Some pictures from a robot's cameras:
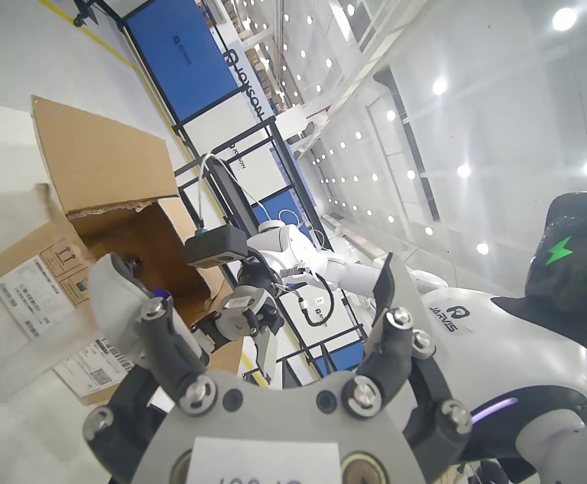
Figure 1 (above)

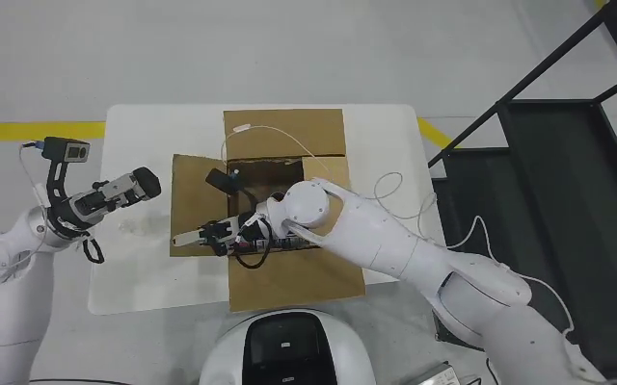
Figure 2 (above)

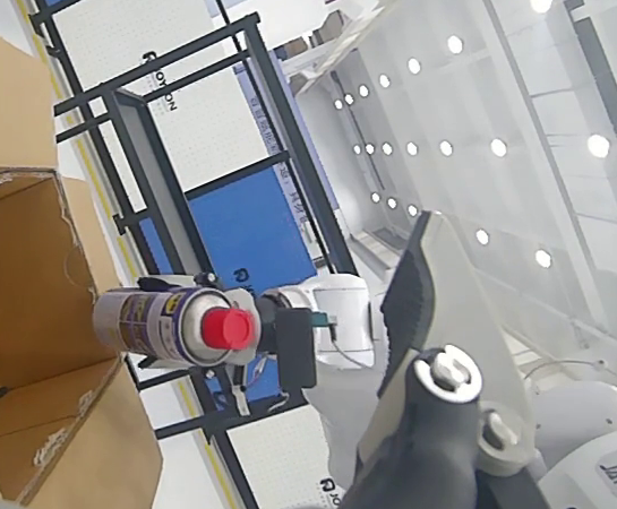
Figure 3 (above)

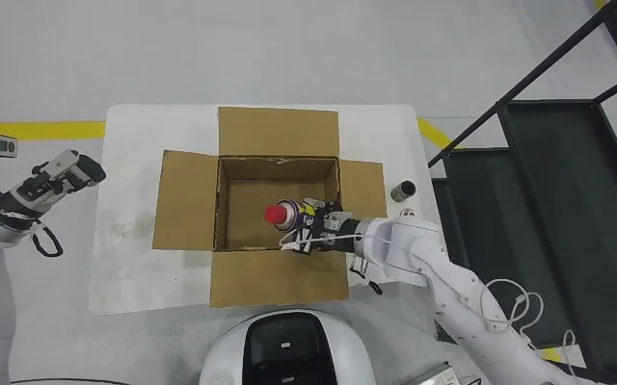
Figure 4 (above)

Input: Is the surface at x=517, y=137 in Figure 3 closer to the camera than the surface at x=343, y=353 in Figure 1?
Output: no
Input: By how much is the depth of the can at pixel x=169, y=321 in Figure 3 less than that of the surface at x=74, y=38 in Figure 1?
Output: 1.14 m
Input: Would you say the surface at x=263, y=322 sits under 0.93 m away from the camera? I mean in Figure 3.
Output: yes
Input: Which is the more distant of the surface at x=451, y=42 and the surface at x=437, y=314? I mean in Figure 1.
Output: the surface at x=451, y=42
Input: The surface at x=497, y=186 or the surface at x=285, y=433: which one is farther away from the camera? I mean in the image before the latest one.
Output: the surface at x=497, y=186
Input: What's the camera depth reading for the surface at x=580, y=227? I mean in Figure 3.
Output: roughly 5.79 m
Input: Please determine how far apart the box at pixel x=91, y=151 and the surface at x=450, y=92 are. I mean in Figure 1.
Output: roughly 5.35 m
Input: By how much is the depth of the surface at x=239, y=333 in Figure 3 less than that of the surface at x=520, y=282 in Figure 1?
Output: 3.49 m
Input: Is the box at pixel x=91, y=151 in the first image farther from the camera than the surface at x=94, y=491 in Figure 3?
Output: no
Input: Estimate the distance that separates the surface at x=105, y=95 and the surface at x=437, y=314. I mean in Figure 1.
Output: roughly 2.64 m
